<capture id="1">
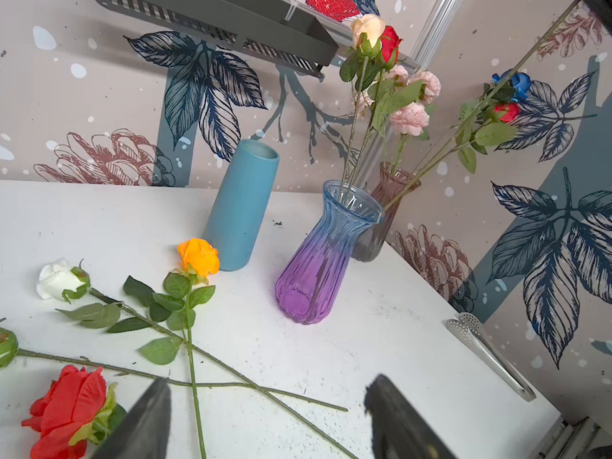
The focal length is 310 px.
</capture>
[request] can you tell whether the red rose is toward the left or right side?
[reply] left
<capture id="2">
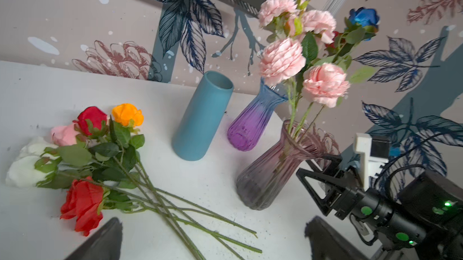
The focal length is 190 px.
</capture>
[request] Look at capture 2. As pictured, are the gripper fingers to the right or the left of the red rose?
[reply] right
